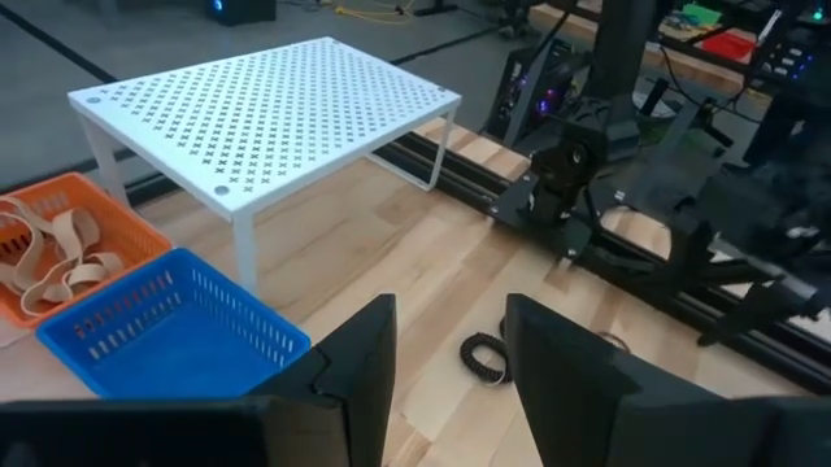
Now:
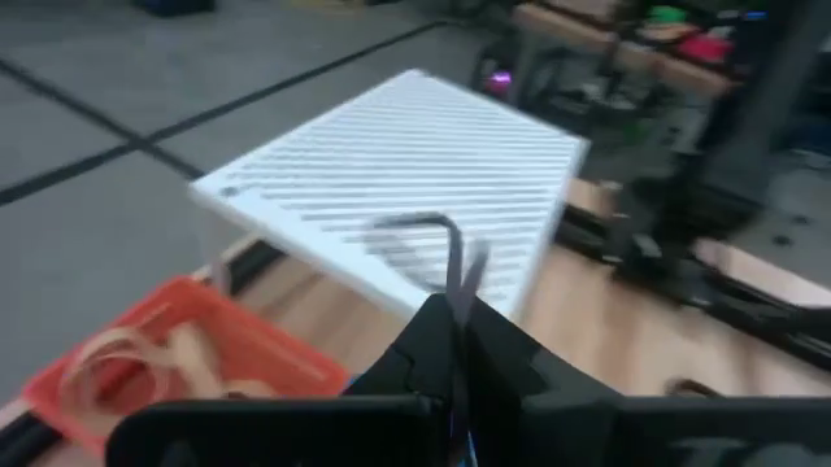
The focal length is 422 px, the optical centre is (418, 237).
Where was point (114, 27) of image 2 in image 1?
[183, 33]
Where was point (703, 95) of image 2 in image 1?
[722, 94]
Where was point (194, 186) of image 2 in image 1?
[71, 95]
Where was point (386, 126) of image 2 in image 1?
[265, 72]
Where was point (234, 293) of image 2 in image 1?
[134, 204]
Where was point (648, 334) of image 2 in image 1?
[511, 277]
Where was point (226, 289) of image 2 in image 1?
[124, 198]
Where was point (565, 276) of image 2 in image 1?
[449, 224]
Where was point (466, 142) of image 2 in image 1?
[334, 87]
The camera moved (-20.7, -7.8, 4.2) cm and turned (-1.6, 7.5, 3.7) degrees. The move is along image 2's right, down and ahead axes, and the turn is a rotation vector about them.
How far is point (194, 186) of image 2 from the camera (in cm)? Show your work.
In image 1: (71, 95)
Lens distortion: small
Corrected for the turn = (71, 95) rotated by (1.6, -7.5, -3.7) degrees = (-48, 90)
Parallax in x = -48 - 194 = -242 px
Pixels from centre = -48 - 418 = -466 px
Depth = (focal length × move right - pixels from centre × move ahead) / parallax = (422 × (-20.7) - (-466) × 4.2) / (-242) = (-8735.4 - (-1957.2)) / (-242) = -6778.2 / (-242) = 28.0 cm
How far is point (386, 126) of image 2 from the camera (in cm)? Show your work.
In image 1: (265, 72)
Lens distortion: small
Corrected for the turn = (265, 72) rotated by (1.6, -7.5, -3.7) degrees = (185, 60)
Parallax in x = 185 - 386 = -201 px
Pixels from centre = 185 - 418 = -233 px
Depth = (focal length × move right - pixels from centre × move ahead) / parallax = (422 × (-20.7) - (-233) × 4.2) / (-201) = (-8735.4 - (-978.6)) / (-201) = -7756.8 / (-201) = 38.6 cm
